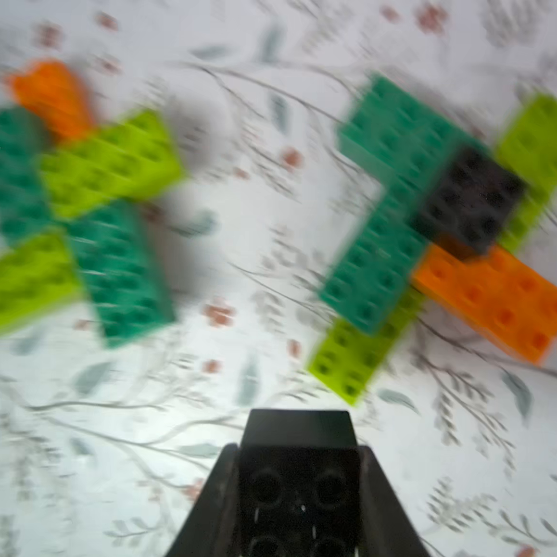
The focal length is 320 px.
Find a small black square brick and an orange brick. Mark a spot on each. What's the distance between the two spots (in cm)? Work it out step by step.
Small black square brick: pixel (476, 193), depth ≈ 12.5 cm
Orange brick: pixel (492, 291), depth ≈ 14.0 cm
Difference in the image plane ≈ 3.9 cm
Depth difference = 14.0 − 12.5 = 1.5 cm
Total distance = √(difference in the image plane² + depth difference²) = √(3.9² + 1.5²) = 4.2 cm
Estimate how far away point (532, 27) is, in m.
0.183
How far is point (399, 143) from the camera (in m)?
0.147
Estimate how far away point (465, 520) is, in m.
0.175
